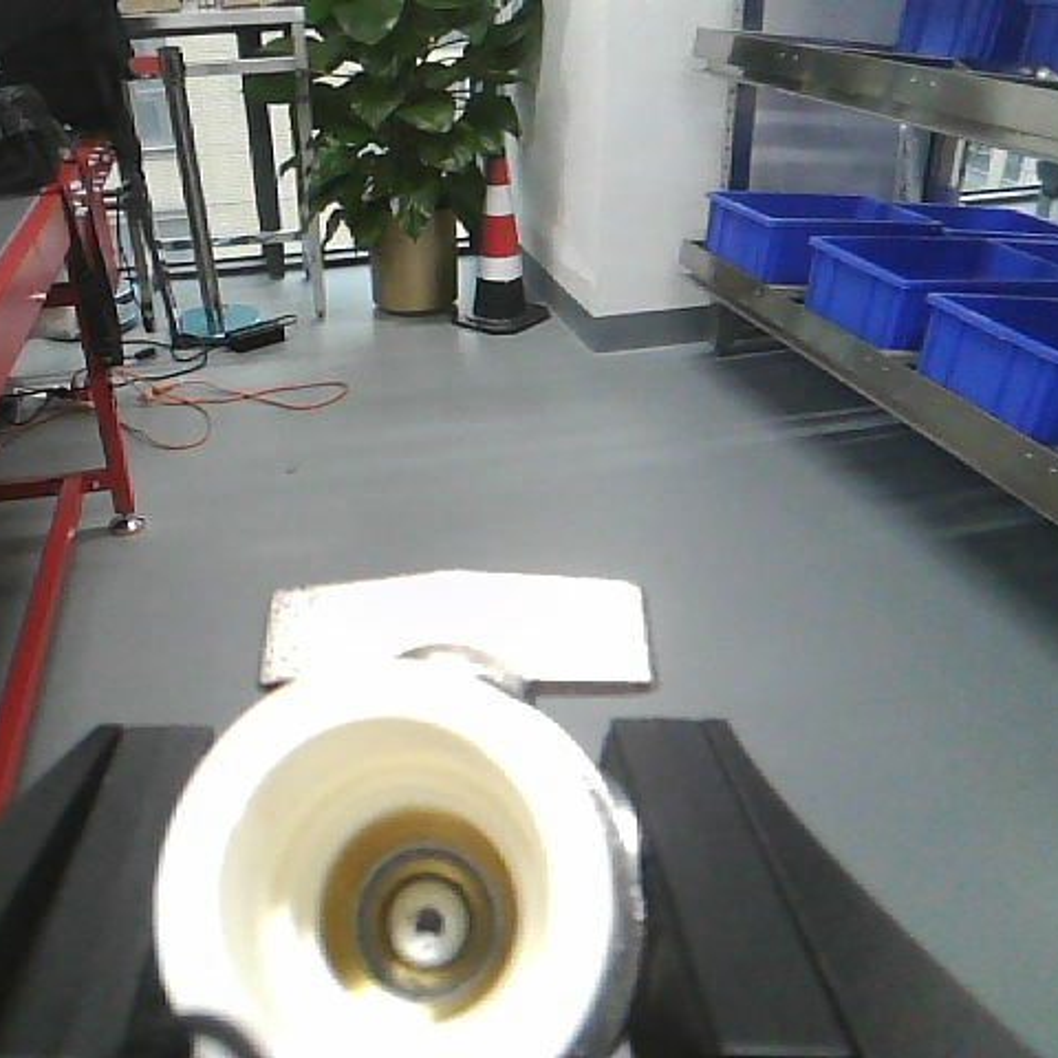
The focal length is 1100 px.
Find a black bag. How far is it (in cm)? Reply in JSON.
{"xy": [18, 137], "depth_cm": 187.6}
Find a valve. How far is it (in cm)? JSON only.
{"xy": [400, 884], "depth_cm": 10.4}
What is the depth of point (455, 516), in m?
2.281
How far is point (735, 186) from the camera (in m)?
2.804
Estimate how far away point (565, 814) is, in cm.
9.6
